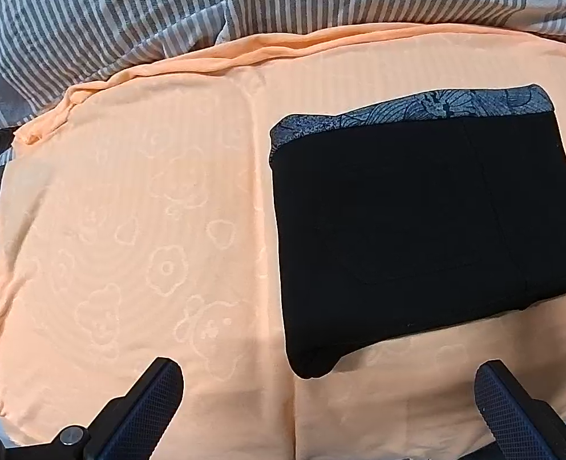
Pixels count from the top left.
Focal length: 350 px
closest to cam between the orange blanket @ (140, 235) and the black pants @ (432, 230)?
The black pants, I think.
